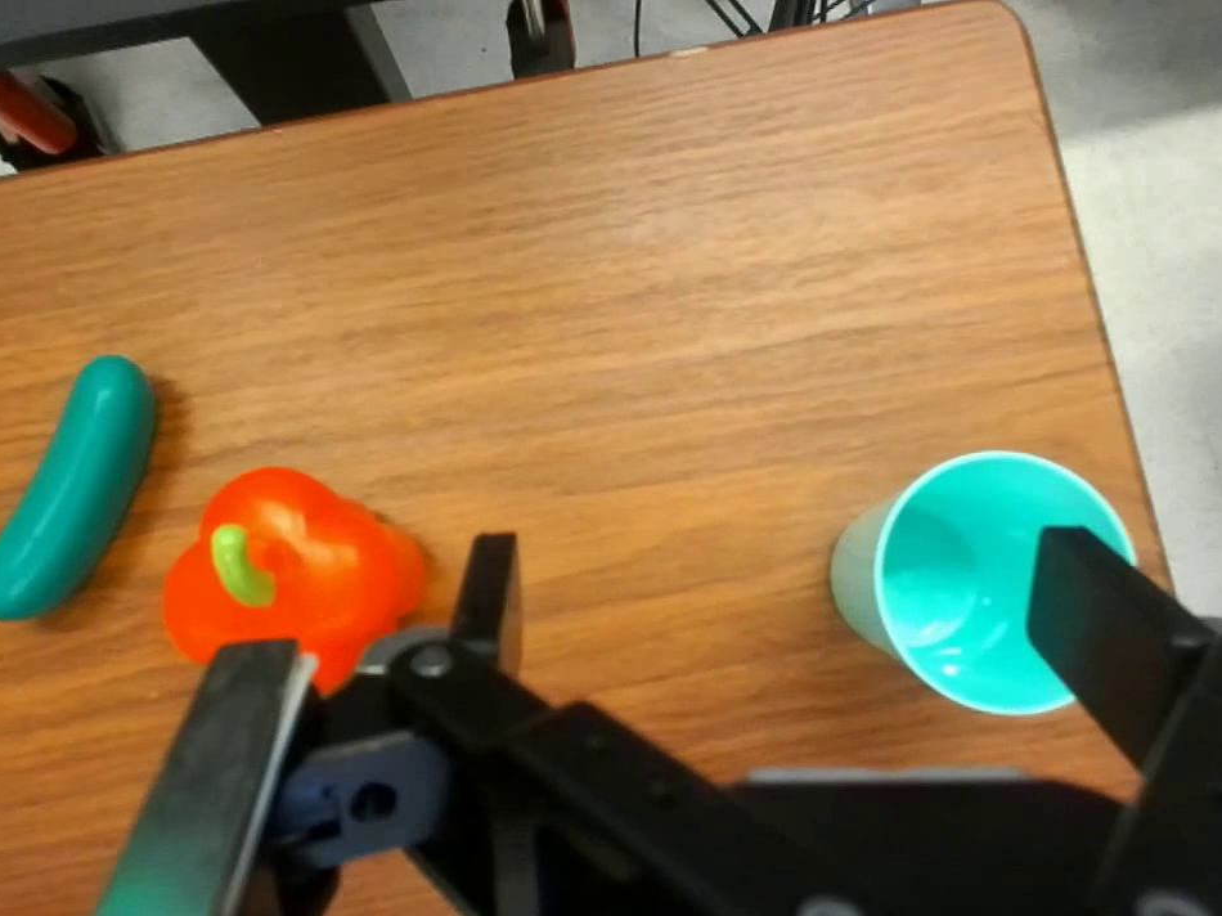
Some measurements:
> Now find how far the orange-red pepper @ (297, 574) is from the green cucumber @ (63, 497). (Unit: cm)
8.2 centimeters
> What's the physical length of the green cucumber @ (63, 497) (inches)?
2.7 inches
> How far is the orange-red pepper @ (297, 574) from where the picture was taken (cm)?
19.4 centimeters
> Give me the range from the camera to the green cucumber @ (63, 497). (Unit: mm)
233 millimeters
